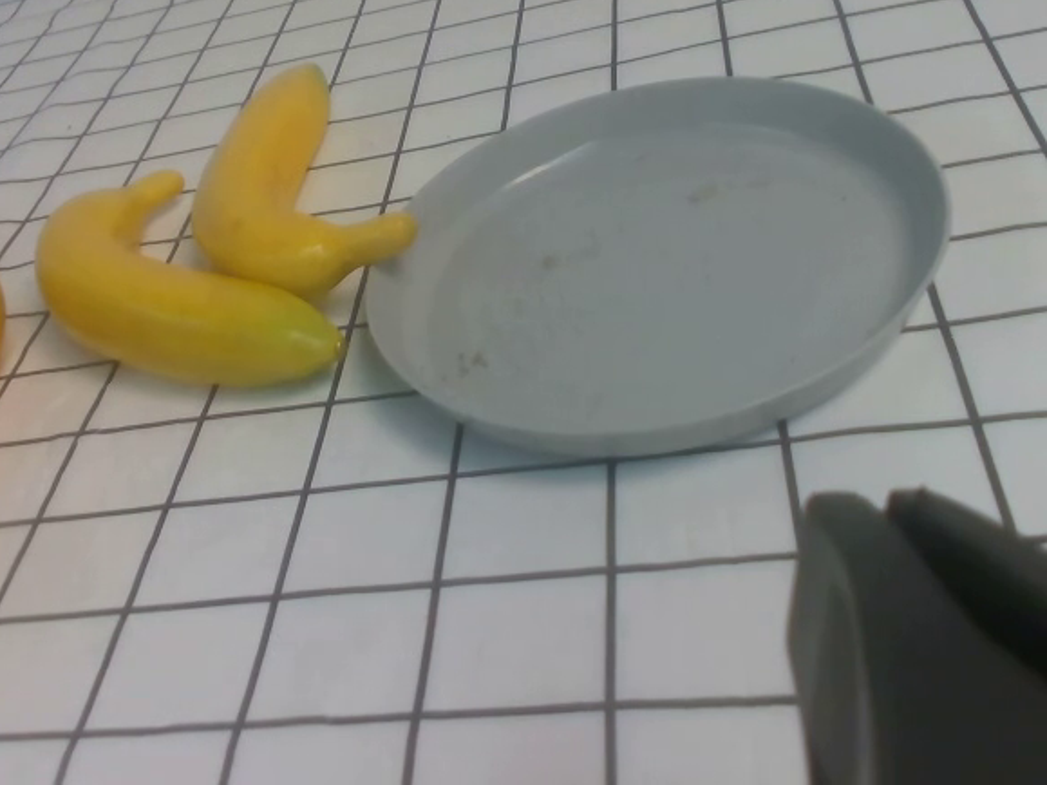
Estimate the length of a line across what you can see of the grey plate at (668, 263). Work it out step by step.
Physical size: about 18.6 cm
Edges: (368, 321), (948, 215)
Size in the image = sqrt((948 - 368)^2 + (321 - 215)^2) = 590 px
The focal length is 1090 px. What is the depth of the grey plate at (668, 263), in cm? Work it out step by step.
Distance = focal length * physical size / size in the image = 1090 * 18.6 / 590 = 34.4 cm
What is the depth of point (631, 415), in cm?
32.9
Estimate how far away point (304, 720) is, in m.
0.285
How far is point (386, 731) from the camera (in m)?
0.275
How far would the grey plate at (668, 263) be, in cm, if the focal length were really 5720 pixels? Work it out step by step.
Distance = focal length * physical size / size in the image = 5720 * 18.6 / 590 = 180.3 cm
